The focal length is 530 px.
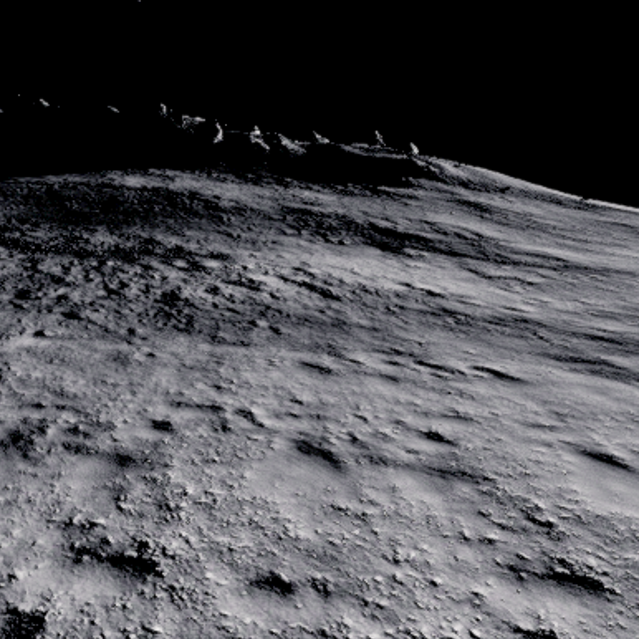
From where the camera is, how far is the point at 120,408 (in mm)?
8381

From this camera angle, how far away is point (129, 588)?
13.9ft

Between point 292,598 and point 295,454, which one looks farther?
point 295,454

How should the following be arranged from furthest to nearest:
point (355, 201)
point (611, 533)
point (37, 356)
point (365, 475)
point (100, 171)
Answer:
point (100, 171), point (355, 201), point (37, 356), point (365, 475), point (611, 533)

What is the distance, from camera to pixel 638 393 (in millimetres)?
10646

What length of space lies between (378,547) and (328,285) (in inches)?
626

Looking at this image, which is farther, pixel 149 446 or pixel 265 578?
pixel 149 446

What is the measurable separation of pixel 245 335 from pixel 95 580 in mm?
9308

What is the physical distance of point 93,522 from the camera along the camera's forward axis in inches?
204

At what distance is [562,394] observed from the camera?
10273mm

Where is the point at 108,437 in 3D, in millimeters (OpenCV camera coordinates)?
(-3000, 1696, 7240)

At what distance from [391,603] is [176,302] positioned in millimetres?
13539

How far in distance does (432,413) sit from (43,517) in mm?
6071

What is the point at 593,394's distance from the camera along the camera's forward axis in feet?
34.1

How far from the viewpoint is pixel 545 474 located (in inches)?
270

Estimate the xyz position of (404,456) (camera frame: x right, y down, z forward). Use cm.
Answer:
(117, 191, 716)

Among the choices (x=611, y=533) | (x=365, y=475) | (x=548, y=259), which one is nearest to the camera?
(x=611, y=533)

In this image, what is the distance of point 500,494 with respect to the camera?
6246mm

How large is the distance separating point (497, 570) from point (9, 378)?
29.4 ft

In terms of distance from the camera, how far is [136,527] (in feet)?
16.8

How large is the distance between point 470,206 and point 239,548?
52863mm

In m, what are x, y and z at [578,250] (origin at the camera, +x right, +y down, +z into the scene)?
(17.58, -4.35, 37.93)

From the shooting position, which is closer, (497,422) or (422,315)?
(497,422)
